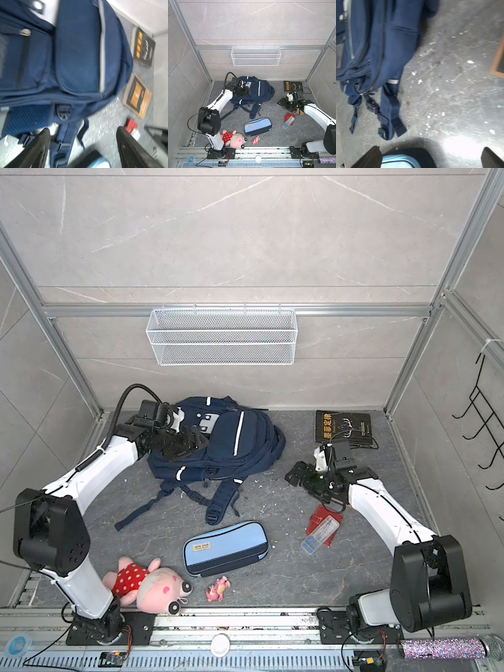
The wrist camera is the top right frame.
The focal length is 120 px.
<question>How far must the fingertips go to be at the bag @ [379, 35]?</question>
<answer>7.1 inches.</answer>
